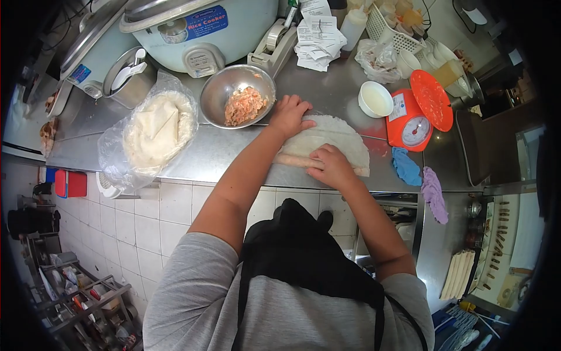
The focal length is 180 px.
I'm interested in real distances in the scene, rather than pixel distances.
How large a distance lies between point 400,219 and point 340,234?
1.810 ft

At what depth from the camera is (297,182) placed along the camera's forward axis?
411 mm

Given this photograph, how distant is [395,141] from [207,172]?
49.7 centimetres

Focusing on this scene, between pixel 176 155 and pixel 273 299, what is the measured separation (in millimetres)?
392

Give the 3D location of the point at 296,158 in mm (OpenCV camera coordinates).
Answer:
(42, -40, 398)

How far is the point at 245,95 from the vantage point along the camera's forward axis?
40.8 cm

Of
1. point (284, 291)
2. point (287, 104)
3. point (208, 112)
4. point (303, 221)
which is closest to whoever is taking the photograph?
point (284, 291)

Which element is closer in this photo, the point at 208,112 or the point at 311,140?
the point at 208,112

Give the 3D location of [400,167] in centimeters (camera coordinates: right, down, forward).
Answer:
(33.8, -2.6, 41.0)

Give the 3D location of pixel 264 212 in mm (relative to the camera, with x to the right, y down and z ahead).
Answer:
(-93, 244, 1212)

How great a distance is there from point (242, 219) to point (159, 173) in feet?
0.96

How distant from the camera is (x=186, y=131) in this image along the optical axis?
1.296 ft

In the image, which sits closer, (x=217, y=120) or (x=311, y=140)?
(x=217, y=120)

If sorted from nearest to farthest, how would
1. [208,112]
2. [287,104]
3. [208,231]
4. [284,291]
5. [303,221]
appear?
[284,291]
[208,231]
[208,112]
[287,104]
[303,221]

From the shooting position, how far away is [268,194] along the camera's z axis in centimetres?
121.6

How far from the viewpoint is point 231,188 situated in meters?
0.26

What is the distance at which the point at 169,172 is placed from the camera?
40.6 cm

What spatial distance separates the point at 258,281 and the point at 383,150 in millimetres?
455

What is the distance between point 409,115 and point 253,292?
50.4 centimetres

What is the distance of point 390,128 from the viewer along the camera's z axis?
422 millimetres

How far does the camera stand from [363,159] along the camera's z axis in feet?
1.38

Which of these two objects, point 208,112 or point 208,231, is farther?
point 208,112

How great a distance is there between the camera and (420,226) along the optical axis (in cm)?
43.2
